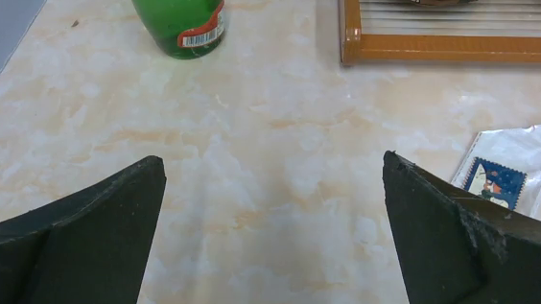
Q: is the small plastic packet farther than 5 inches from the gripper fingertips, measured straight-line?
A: yes
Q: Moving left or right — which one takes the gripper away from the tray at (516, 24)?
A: left
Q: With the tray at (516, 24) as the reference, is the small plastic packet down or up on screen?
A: down
